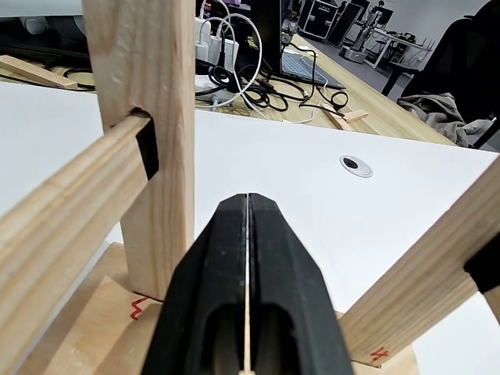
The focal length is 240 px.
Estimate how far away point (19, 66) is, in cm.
34.0
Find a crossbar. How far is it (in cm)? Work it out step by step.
Position in the image: (70, 202)
Edge pixels: (15, 205), (91, 258)
Apparent size = √((91 − 15)² + (258 − 205)²) = 93 px
Actual size ≈ 2.3 cm
Depth = focal length × actual size ÷ apparent size = 240 × 2.3 ÷ 93 = 5.9 cm
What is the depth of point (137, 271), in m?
0.139
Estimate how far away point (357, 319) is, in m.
0.133
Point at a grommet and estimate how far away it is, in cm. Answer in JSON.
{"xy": [354, 163], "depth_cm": 41.4}
